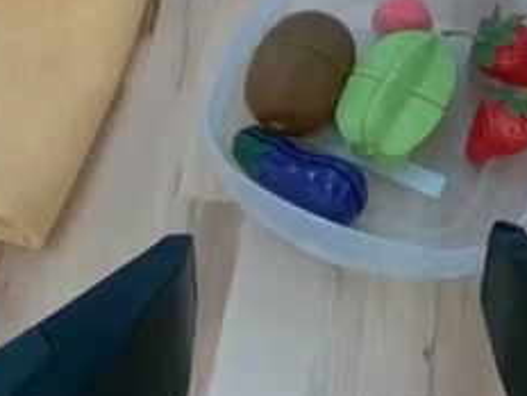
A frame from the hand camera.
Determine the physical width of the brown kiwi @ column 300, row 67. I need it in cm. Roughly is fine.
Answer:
About 5 cm, judging by the image.
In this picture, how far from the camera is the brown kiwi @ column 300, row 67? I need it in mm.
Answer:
352 mm from the camera.
